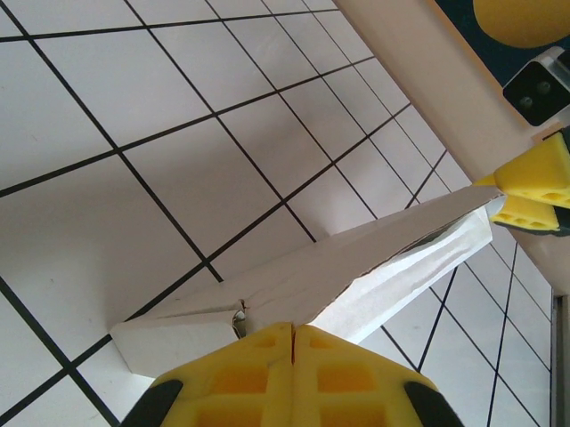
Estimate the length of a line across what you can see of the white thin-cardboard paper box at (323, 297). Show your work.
Real size ≈ 22.1 cm
Opposite edges: (135, 373), (490, 231)
Apparent size = √((490 - 135)² + (373 - 231)²) = 382 px
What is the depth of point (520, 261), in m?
0.572
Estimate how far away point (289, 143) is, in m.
0.360
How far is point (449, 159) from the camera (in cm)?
58.3
